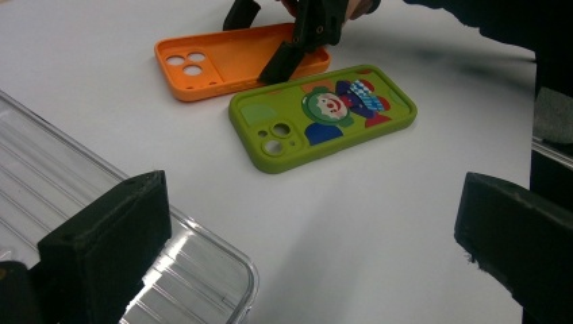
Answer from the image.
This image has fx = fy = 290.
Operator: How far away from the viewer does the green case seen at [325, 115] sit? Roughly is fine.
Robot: 23 centimeters or so.
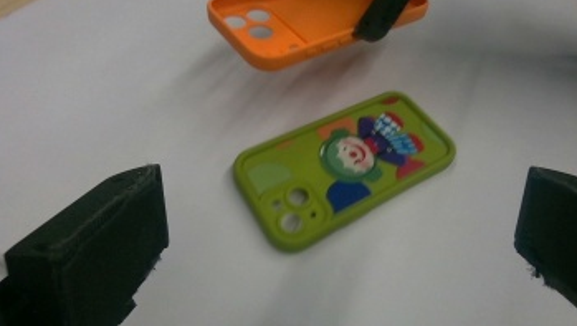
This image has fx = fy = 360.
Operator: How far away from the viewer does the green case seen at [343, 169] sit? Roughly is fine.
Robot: 24 centimeters or so.
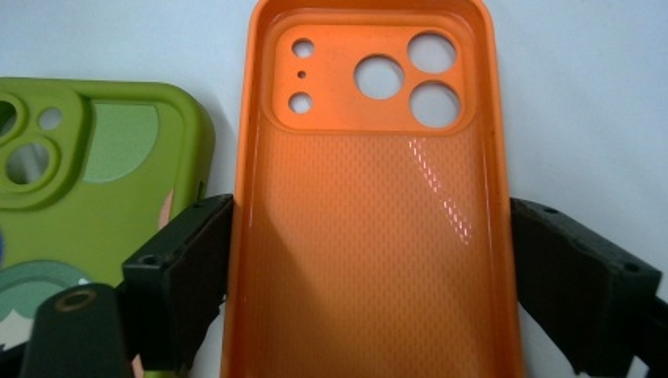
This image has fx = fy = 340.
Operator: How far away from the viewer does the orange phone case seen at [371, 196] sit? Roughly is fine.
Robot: 9 centimeters or so.
